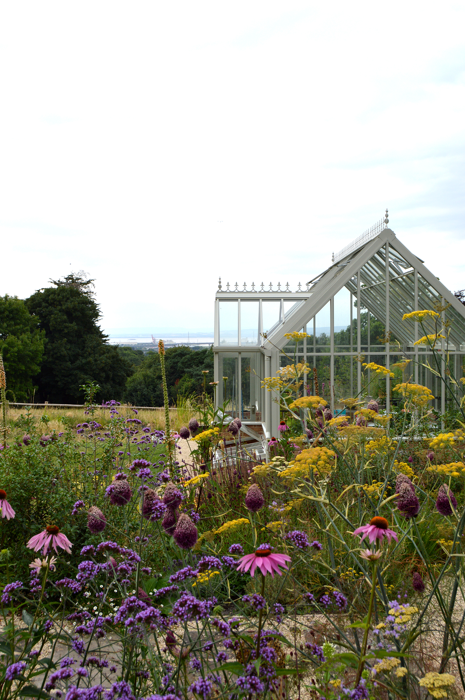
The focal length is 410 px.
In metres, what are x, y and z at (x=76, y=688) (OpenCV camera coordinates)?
(-0.39, 0.85, 1.04)

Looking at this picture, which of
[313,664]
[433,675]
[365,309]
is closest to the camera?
[433,675]

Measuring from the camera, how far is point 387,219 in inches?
330

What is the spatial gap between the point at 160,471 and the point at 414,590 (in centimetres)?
232

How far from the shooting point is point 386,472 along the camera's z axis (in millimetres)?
3184

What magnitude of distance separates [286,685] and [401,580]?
5.08 feet

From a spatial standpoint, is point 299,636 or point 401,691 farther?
point 299,636

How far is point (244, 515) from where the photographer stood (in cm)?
363

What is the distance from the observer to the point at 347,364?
8539mm

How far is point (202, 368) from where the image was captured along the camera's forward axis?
27.3 meters

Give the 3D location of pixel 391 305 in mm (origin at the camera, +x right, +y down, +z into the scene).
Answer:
(3479, -963, 9076)

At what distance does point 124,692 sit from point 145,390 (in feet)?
96.8

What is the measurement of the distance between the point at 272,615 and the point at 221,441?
13.6ft

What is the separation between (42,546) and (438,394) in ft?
28.5

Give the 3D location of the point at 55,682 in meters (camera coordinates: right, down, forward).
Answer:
(-0.47, 0.89, 1.11)

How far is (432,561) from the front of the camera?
3359 mm

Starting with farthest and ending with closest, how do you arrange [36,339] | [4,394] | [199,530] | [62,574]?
[36,339], [4,394], [199,530], [62,574]

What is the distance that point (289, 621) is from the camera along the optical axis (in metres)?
2.75

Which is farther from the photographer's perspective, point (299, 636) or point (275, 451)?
point (275, 451)

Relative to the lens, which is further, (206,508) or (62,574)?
(206,508)

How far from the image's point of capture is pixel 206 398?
9.31 meters

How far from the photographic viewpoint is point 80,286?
29.4 m

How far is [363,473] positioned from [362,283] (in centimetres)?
611
